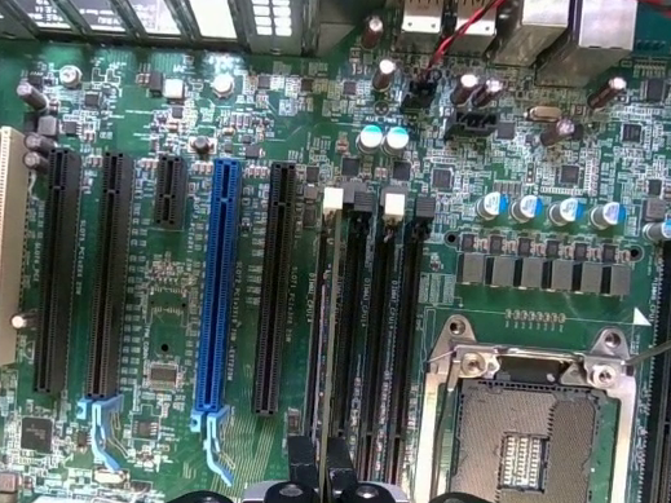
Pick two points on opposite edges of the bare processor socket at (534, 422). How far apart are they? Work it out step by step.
Physical size: about 7.7 cm
Endpoints: (423, 401), (631, 441)
Size in the image = sqrt((631 - 423)^2 + (441 - 401)^2) = 212 px
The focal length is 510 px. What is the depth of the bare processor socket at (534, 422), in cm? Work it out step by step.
Distance from the camera = focal length * physical size / size in the image = 510 * 7.7 / 212 = 18.5 cm
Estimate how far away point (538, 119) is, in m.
0.183
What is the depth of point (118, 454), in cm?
19.3
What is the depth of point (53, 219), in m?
0.183
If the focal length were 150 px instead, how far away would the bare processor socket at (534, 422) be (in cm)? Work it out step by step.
Distance from the camera = focal length * physical size / size in the image = 150 * 7.7 / 212 = 5.4 cm
